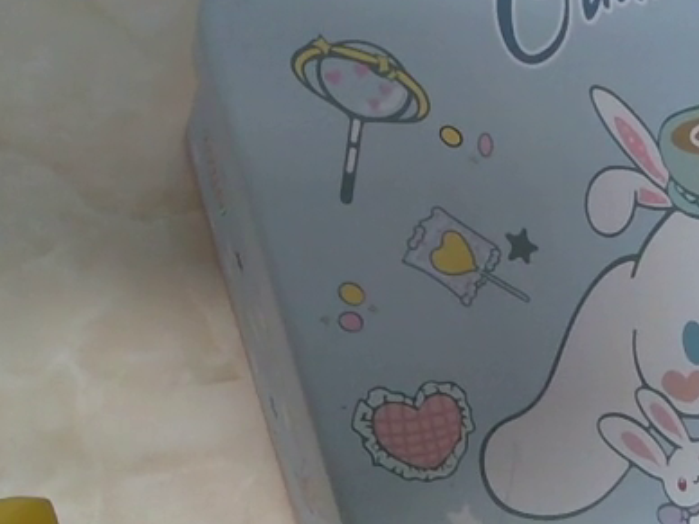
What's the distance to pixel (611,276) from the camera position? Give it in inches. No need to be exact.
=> about 5in
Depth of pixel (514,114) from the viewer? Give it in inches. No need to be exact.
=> about 5in
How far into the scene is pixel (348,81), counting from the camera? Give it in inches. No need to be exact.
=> about 4in
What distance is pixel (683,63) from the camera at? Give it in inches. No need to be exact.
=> about 5in
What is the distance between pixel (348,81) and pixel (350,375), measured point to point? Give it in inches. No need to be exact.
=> about 2in
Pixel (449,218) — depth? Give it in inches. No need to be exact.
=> about 5in
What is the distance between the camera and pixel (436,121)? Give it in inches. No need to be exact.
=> about 5in
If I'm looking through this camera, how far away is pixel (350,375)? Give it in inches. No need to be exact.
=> about 4in
